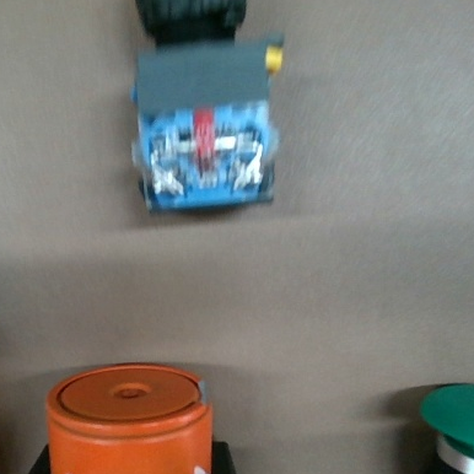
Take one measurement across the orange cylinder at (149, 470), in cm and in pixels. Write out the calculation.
Physical size ≈ 4.3 cm
Endpoints: (50, 470), (211, 470)
Size in pixels = 211 - 50 = 161 px
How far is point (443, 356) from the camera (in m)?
0.152
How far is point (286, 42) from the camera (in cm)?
13.9
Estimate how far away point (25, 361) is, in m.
0.156
